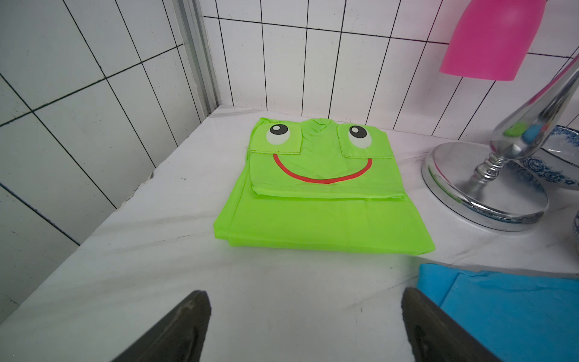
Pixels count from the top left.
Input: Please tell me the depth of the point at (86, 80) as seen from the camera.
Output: 24.3 cm
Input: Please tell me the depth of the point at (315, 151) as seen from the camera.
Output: 30.7 cm
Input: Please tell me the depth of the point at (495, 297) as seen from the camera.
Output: 18.2 cm
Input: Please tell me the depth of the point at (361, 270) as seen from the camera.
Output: 19.9 cm
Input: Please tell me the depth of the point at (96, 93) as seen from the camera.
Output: 25.5 cm
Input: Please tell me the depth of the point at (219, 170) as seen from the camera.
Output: 28.7 cm
